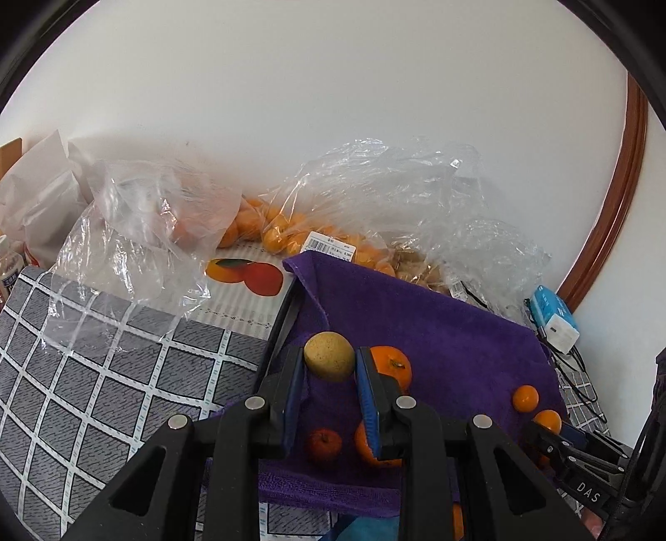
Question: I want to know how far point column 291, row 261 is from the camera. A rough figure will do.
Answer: 23 centimeters

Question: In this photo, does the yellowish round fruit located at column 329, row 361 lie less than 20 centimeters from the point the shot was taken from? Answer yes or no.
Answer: Yes

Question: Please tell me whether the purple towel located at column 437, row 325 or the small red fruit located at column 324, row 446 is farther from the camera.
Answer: The purple towel

